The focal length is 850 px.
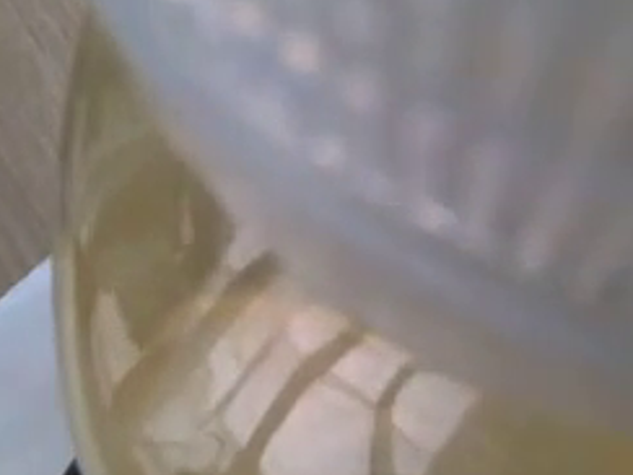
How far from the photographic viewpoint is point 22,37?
0.308m

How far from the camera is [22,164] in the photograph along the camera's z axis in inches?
10.92

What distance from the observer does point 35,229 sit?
264mm

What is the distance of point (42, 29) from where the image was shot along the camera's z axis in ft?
1.011
